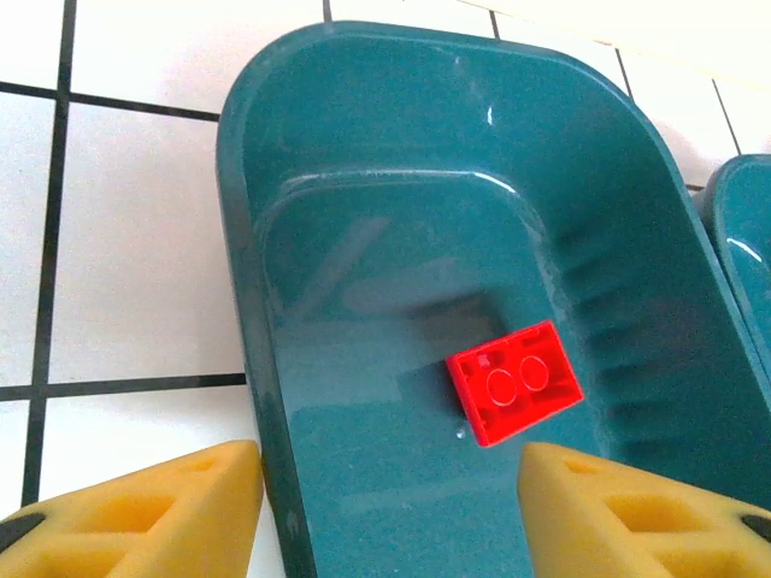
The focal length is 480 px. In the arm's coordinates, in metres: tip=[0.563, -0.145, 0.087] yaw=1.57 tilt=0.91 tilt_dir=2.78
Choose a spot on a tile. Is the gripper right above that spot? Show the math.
Tile: pixel (142, 310)
Where the gripper would land: (301, 470)
Offset right in the image ≈ -0.054 m
Offset up in the image ≈ 0.047 m
Image right, in the arm's axes = (cos(yaw), sin(yaw)) = (cos(1.57), sin(1.57)) = (0.001, 1.000)
Image up, in the arm's axes = (-sin(yaw), cos(yaw)) = (-1.000, 0.001)
Move = offset right × image right + offset up × image up = -0.054 × (0.001, 1.000) + 0.047 × (-1.000, 0.001) = (-0.047, -0.054) m
Target = tip + move = (0.563, -0.145) + (-0.047, -0.054) = (0.516, -0.199) m
Distance to move = √((-0.047)² + (-0.054)²) = 0.072 m
Lined up (within 0.02 m)? 0.072 ≥ 0.02, so no
